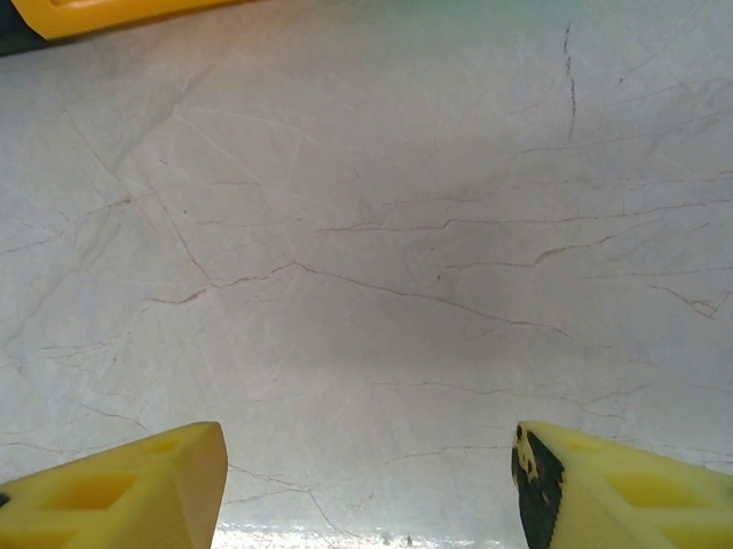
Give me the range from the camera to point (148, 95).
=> around 200 millimeters
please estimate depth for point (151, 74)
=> around 200 millimeters
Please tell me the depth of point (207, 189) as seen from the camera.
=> around 189 millimeters
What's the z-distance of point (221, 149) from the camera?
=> around 190 millimeters
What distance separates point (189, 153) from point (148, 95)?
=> around 36 millimeters
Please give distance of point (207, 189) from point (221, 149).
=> around 18 millimeters
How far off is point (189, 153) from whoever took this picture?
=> around 192 millimeters
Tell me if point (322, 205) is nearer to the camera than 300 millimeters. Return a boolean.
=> true
